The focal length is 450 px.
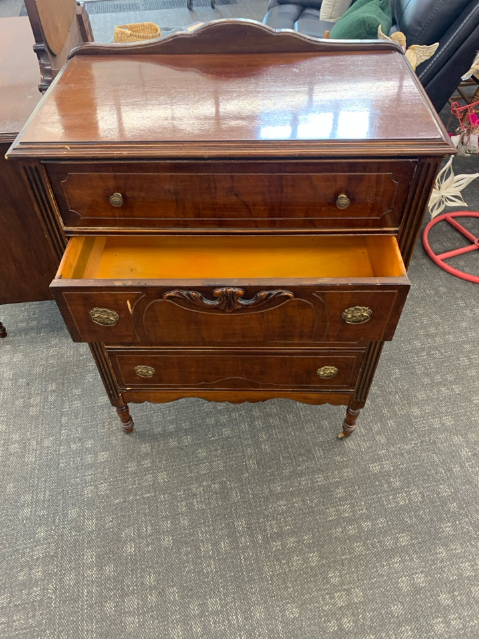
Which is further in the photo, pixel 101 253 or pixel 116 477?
pixel 116 477

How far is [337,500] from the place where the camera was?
1.23m

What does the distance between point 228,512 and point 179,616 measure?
262 mm

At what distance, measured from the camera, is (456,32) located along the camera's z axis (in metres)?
1.51

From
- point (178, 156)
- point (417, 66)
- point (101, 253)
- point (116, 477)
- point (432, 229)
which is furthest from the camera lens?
point (432, 229)

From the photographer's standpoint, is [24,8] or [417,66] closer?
[417,66]

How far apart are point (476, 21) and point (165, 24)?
274 cm

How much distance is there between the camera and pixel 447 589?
3.57ft

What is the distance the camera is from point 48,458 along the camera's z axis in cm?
132

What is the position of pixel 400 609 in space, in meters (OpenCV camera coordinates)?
(0.38, 0.69, 1.06)

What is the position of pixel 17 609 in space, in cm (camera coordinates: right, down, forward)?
(-53, 69, 107)

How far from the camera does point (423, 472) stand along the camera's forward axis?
1.27m

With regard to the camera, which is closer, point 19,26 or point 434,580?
point 434,580

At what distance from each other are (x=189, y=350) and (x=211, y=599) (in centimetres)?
60

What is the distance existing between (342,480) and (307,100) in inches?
38.6

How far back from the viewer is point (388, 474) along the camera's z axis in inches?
50.2

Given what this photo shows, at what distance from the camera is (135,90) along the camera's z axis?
921 mm

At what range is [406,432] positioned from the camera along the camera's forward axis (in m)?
1.36

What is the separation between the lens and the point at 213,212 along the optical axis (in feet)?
2.93

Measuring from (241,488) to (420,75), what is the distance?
154cm

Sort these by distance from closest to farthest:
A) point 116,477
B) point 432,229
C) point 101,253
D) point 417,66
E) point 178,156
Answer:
point 178,156 → point 101,253 → point 116,477 → point 417,66 → point 432,229

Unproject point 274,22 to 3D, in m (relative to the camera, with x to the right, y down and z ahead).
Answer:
(0.19, -1.61, 2.44)

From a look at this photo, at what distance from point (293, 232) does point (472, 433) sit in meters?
0.89
